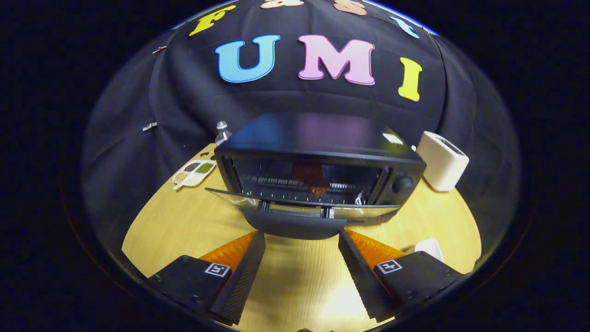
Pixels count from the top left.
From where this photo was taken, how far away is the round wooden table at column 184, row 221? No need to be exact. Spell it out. Two hundred ninety-four millimetres.
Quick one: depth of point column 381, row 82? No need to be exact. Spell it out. Five hundred eleven millimetres.
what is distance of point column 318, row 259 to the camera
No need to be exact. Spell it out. Two hundred thirty-two millimetres.
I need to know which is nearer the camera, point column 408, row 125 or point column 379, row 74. Point column 379, row 74.
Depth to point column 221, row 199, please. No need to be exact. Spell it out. Three hundred sixty-four millimetres.
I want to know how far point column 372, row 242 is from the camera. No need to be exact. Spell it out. One hundred five millimetres.
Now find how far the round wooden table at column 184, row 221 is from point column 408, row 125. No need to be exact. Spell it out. One thousand sixty-nine millimetres.
